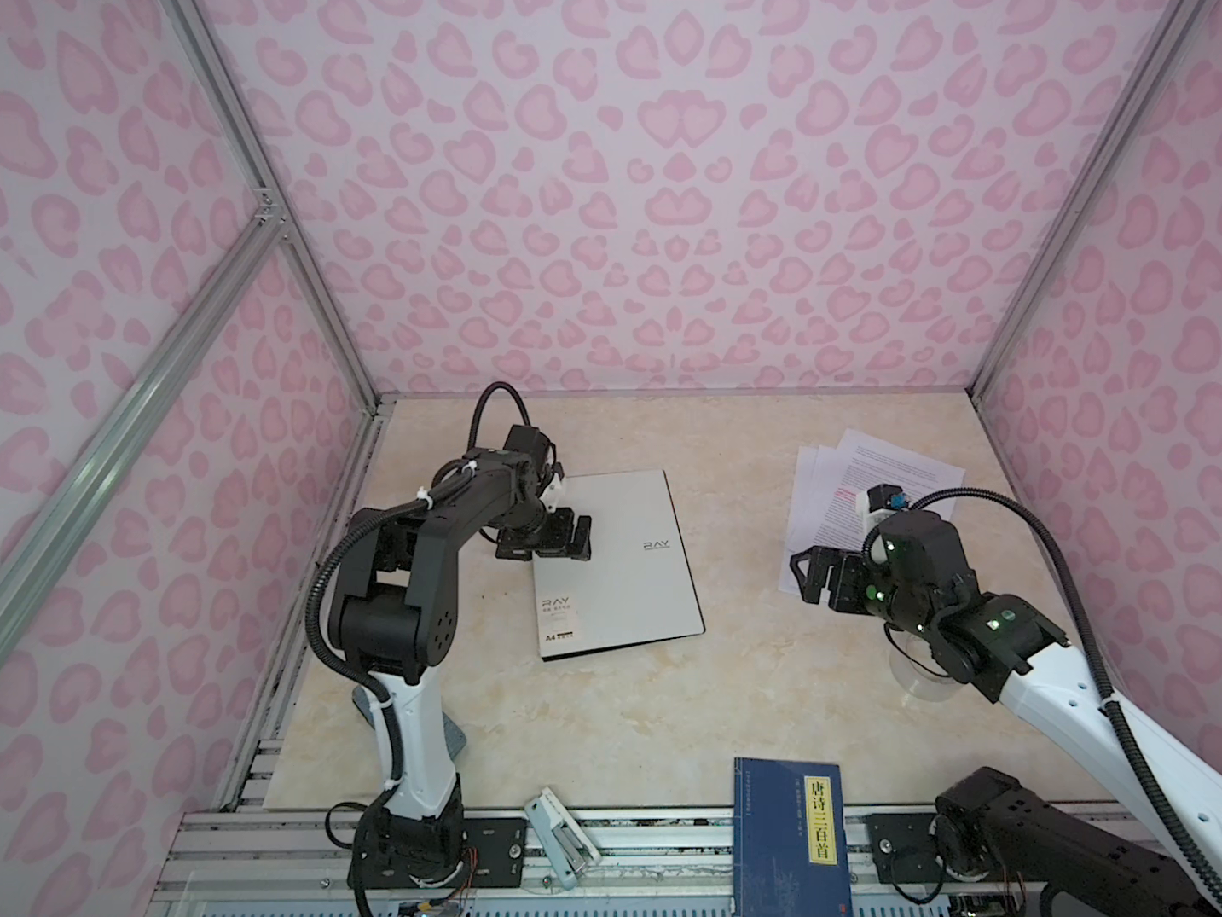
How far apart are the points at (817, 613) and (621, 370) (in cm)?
56.7
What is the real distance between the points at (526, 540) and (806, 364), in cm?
65.3
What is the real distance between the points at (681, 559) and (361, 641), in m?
0.551
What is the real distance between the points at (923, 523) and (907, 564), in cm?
4.2
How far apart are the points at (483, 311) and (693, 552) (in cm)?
55.0
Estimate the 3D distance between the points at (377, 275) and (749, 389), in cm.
70.7
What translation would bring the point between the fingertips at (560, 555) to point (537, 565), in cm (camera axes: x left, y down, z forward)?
3.5, 1.5, -0.3
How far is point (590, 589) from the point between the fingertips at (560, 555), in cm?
7.2
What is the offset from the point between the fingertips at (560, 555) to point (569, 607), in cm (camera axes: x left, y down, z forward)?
-1.9, 6.7, -5.5
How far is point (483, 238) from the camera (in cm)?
100.9
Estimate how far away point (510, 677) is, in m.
0.886
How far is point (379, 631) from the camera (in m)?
0.532
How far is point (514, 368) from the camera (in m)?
1.214
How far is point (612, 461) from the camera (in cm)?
112.8
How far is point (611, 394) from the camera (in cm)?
123.4
